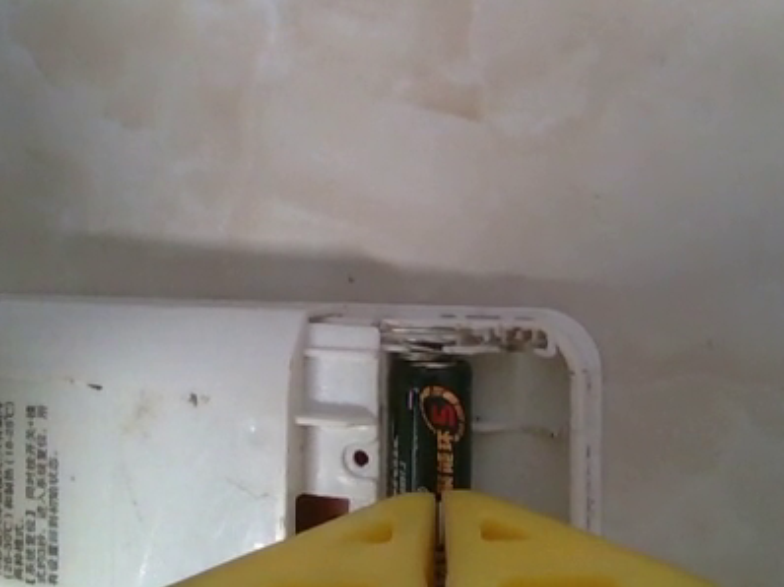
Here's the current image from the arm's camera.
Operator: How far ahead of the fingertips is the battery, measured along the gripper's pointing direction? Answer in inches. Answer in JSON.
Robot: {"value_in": 0.4}
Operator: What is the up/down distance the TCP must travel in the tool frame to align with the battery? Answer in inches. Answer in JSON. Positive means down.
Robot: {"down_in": -0.5}
